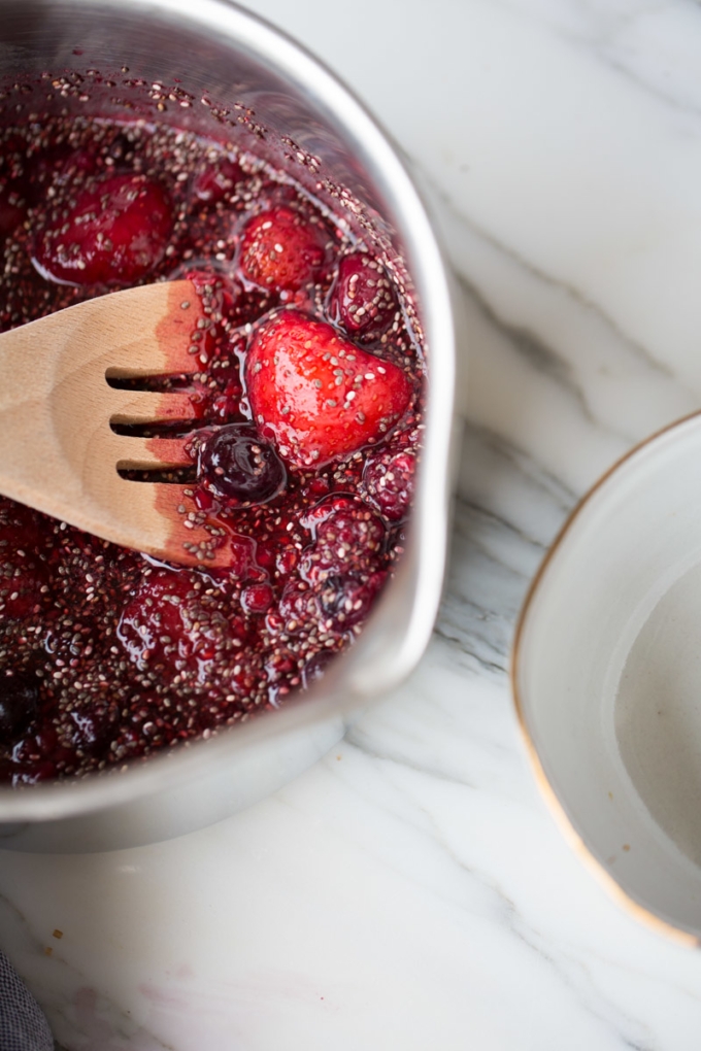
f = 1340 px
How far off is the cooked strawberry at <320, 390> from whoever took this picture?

about 24.8cm

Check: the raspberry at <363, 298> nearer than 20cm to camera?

no

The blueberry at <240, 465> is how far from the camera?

about 25.3cm

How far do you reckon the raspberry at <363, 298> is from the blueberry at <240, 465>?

about 3.9cm

